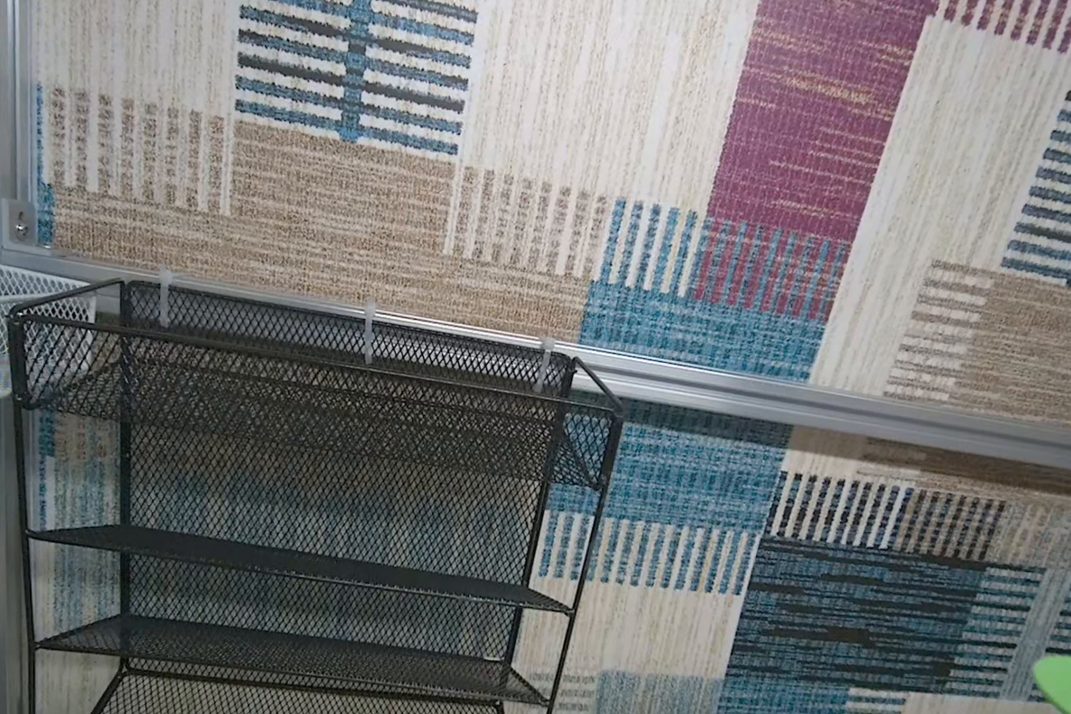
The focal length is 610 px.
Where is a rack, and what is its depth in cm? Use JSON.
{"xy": [334, 469], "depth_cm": 49.5}
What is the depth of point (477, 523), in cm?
51.2
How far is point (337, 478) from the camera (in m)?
0.498
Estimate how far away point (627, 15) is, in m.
0.431
